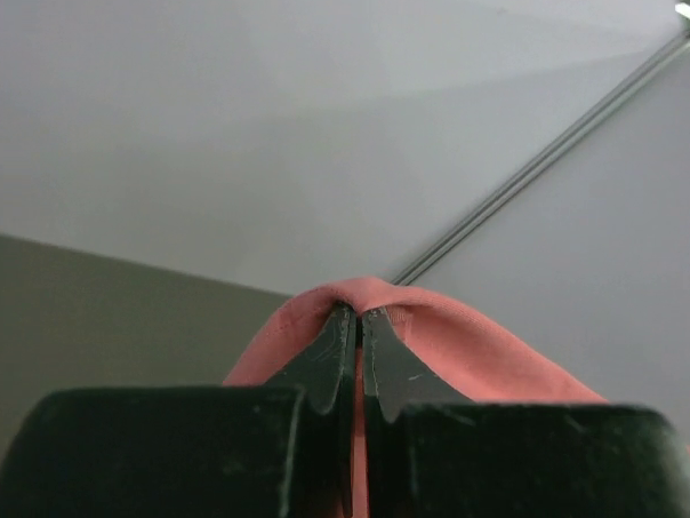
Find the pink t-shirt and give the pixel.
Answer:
[465,361]

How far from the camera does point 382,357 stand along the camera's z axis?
0.095 metres

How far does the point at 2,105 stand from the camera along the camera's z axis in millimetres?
545

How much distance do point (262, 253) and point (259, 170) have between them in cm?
21.5

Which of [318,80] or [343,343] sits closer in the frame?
[343,343]

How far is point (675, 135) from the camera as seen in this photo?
826 mm

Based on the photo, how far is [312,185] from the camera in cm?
81.4

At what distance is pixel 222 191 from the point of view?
2.481 feet

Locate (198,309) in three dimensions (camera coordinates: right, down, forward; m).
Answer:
(-0.269, 0.092, 0.824)

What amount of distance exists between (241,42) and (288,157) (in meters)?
0.209

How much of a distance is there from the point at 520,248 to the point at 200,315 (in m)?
0.689

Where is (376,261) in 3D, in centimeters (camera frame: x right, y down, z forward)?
(7.6, 0.5, 107.6)

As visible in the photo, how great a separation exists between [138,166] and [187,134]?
0.091m

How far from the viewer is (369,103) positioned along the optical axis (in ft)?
2.333

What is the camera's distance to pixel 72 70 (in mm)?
537

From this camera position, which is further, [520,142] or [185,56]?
[520,142]

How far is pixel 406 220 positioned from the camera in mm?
988
